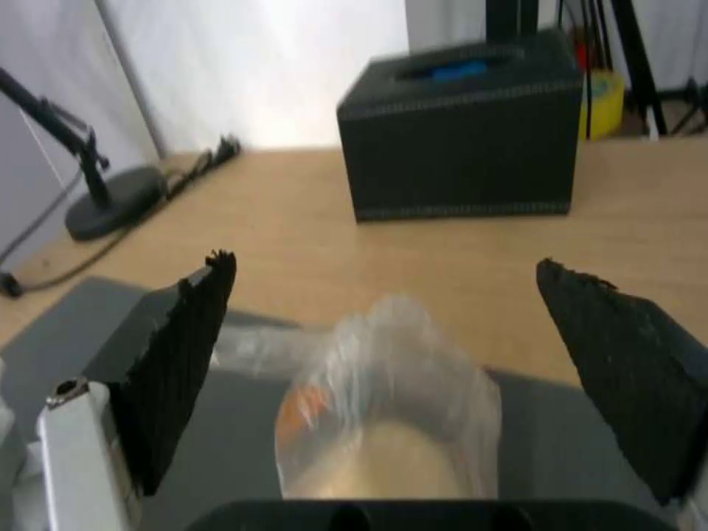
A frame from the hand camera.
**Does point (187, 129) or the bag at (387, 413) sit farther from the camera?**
point (187, 129)

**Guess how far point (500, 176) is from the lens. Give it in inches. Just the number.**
12

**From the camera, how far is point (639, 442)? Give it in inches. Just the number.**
3

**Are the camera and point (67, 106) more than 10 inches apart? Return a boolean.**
True

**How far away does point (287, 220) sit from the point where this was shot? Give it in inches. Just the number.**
16

